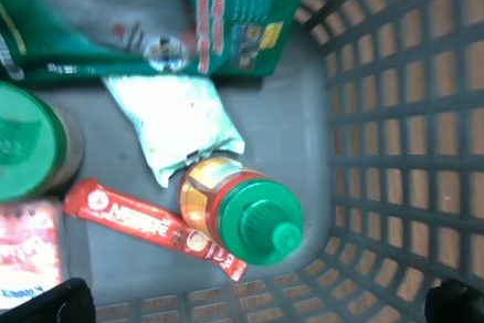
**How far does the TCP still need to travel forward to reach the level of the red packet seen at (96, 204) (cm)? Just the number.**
16.5

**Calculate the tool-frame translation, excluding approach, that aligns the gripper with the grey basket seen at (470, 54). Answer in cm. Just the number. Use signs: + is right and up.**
10.8, 4.5

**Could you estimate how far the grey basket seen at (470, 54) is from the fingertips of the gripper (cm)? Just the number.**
17.1

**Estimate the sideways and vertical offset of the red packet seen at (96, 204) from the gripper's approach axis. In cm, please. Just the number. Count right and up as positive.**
-13.0, -7.2

